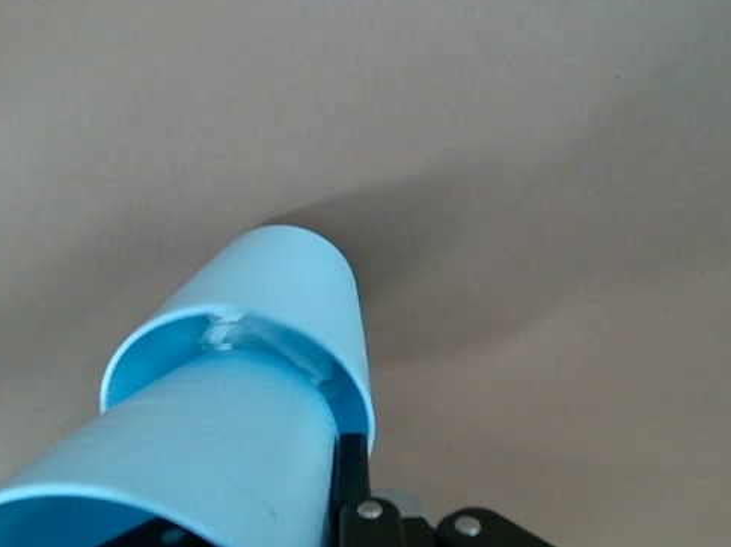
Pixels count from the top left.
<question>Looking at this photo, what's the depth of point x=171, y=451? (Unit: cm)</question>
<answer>Around 10.9 centimeters.</answer>
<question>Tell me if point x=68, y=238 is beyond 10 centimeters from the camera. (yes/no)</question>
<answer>yes</answer>
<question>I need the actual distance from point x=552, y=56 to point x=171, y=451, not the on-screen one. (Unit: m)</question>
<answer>That's roughly 0.180 meters.</answer>
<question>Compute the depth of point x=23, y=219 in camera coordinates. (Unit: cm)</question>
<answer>22.9 centimeters.</answer>
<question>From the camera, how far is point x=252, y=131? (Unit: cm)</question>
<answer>Roughly 21.7 centimeters.</answer>
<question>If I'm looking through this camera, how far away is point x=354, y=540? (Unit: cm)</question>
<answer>Point x=354, y=540 sits about 10.7 centimeters away.</answer>
